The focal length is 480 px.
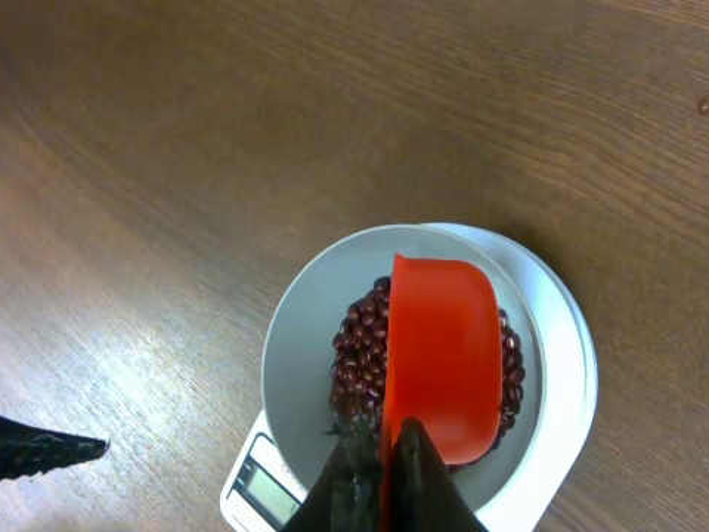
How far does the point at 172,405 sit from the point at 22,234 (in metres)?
0.243

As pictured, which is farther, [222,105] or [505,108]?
[222,105]

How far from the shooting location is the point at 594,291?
235 millimetres

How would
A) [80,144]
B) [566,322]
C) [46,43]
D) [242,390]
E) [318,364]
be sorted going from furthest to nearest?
[46,43]
[80,144]
[242,390]
[318,364]
[566,322]

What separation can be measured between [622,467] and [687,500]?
28 mm

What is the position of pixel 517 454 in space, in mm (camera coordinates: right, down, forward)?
(59, 69, 170)

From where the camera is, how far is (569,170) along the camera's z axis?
252 mm

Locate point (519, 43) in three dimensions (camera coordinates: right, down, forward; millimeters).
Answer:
(99, -133, 279)

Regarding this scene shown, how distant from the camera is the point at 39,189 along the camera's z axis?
0.459 meters

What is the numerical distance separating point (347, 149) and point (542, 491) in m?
0.227

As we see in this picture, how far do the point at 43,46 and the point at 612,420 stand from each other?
1.957ft

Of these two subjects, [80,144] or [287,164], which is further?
[80,144]

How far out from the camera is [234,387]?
0.321 metres

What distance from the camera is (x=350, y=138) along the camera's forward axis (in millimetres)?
319

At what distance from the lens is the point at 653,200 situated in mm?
231

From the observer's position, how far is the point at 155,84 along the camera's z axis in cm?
41.6

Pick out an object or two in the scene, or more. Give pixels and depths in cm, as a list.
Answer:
- bowl [302,355]: 23.0 cm
- scoop [442,355]: 10.7 cm
- beans [356,355]: 23.3 cm

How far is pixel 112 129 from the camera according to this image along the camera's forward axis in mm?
429
